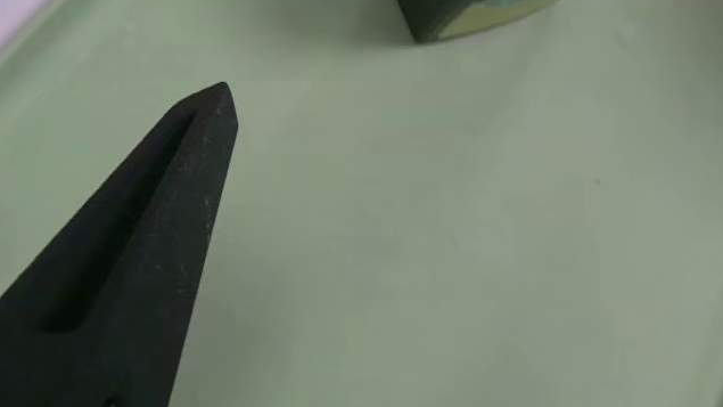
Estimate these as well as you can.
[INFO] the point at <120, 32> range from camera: 0.232 m.
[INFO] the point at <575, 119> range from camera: 0.267 m.
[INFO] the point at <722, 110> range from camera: 0.285 m.
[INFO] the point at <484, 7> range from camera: 0.227 m.
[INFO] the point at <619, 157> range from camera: 0.269 m.
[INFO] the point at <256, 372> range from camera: 0.227 m.
